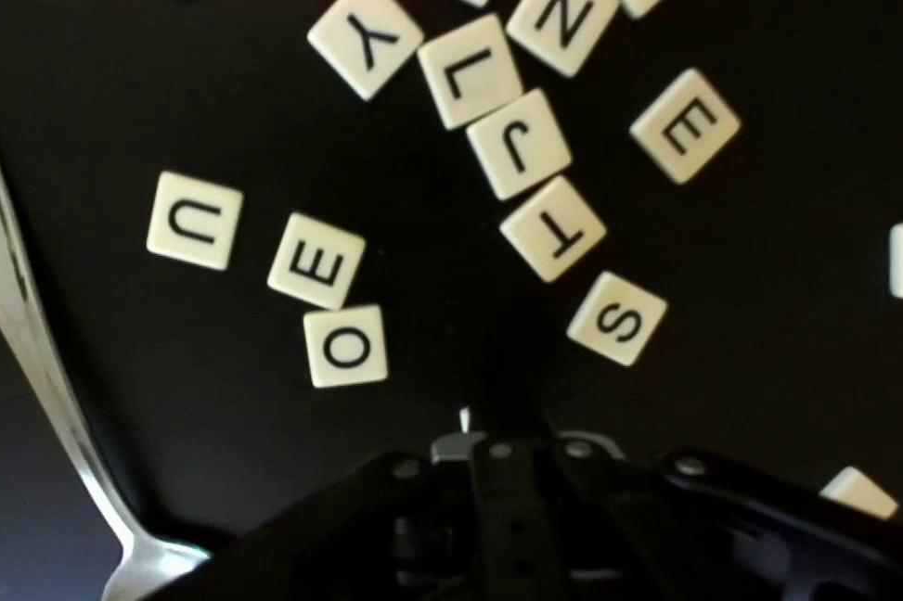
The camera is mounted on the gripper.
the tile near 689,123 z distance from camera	15.7 cm
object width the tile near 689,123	2.0 cm
